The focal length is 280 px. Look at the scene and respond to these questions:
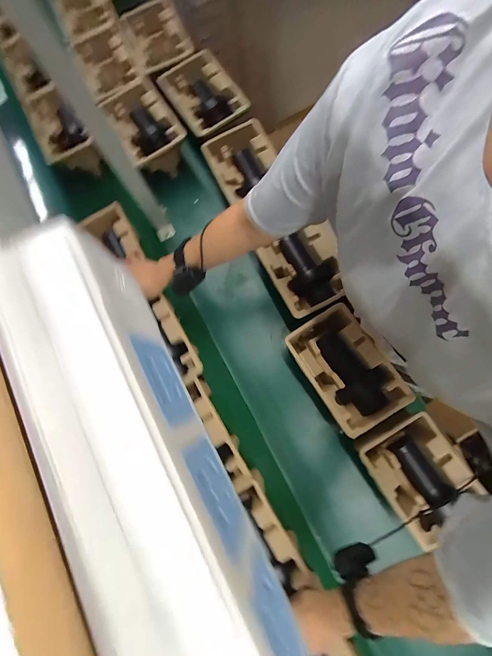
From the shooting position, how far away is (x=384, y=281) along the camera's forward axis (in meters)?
0.28

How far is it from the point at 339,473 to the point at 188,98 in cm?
108.7

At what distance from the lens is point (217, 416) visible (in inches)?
21.80

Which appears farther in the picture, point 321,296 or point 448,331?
point 321,296

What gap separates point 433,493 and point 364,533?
30.6 cm

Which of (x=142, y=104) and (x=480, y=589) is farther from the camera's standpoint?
(x=142, y=104)

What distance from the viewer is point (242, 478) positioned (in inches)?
20.23

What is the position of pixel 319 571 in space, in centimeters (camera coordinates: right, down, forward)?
(16.6, 55.4, 63.7)

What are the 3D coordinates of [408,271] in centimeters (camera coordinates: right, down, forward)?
(13.9, -4.9, 24.0)

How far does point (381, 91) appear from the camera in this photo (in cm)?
19.7

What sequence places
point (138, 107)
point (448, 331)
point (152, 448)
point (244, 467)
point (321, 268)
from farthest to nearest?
point (138, 107) > point (321, 268) > point (244, 467) > point (448, 331) > point (152, 448)

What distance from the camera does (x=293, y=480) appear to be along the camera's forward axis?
0.81 meters

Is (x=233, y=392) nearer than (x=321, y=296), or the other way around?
(x=321, y=296)

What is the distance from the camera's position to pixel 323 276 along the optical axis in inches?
23.61

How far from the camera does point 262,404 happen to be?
3.035ft

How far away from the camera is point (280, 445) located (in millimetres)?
865

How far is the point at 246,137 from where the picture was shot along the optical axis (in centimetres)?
68.7

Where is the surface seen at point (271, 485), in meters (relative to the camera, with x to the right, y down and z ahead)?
(0.073, 0.448, 0.792)

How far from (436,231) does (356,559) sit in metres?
0.46

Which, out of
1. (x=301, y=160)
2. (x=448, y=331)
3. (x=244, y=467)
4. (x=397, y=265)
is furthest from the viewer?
(x=244, y=467)

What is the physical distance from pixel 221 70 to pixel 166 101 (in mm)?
152

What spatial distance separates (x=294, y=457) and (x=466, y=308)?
762mm

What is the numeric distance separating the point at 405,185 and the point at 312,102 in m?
1.97
